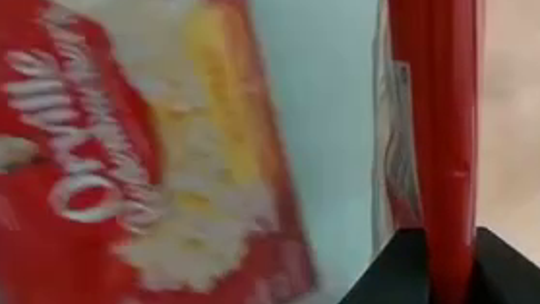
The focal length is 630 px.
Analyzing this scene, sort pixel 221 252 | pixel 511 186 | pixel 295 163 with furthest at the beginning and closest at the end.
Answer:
1. pixel 511 186
2. pixel 295 163
3. pixel 221 252

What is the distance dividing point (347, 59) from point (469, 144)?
0.636 feet

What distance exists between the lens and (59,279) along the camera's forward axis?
0.20m

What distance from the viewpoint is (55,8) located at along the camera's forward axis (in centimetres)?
19.7

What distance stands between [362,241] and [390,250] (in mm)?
185

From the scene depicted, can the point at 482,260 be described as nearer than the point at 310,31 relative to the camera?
Yes

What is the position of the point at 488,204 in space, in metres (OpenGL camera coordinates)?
(0.117, -0.028, -0.323)

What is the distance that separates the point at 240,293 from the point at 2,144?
90mm

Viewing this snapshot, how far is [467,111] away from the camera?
0.271 feet

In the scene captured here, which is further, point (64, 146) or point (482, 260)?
point (64, 146)

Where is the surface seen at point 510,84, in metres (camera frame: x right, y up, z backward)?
(0.135, 0.038, -0.337)

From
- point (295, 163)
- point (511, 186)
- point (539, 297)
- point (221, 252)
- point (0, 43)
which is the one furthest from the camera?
point (511, 186)

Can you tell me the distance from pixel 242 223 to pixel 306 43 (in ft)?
0.27

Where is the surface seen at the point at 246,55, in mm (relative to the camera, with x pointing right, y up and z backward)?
(-8, 36, -241)

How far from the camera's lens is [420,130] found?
8.4cm

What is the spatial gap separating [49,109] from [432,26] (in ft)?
0.47

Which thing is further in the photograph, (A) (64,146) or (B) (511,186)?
(B) (511,186)

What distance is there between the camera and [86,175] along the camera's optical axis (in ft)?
0.66

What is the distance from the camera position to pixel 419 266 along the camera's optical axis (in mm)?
85

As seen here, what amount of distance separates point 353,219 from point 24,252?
13.2 centimetres

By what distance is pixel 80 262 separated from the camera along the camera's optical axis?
0.20 m

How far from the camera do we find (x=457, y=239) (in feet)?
0.28

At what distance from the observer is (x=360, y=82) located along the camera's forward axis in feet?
0.91
